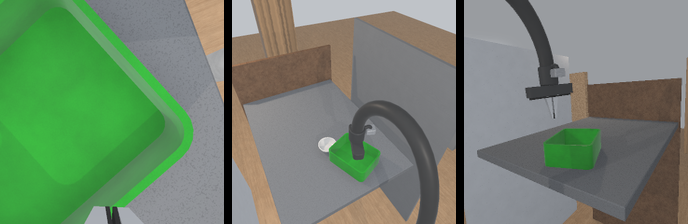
[request] What's farther from the viewpoint: point (153, 168) or point (107, 139)? Answer in a sentence.
[reply] That would be point (107, 139).
[request] What's farther from the viewpoint: the bin at pixel (32, 121) or point (15, 12)? Answer in a sentence.
[reply] That would be the bin at pixel (32, 121).
[request] how far between the bin at pixel (32, 121) and point (75, 78)
I need it in cm. A rough figure will do. Tell me briefly.
[reply] ~5 centimeters
[request] how far away is point (43, 32) from the camera in this shot
I need it in cm. A rough figure will do. Tell me briefly.
[reply] Looks like 25 centimeters.
[request] camera to point (75, 78) distance pls
I need it in cm. A rough figure will do. Answer in a sentence.
[reply] It's about 25 centimeters away.
[request] For this image, determine the depth of point (110, 23). I need it in cm. A rough figure will do. Answer in a sentence.
[reply] It's about 25 centimeters away.
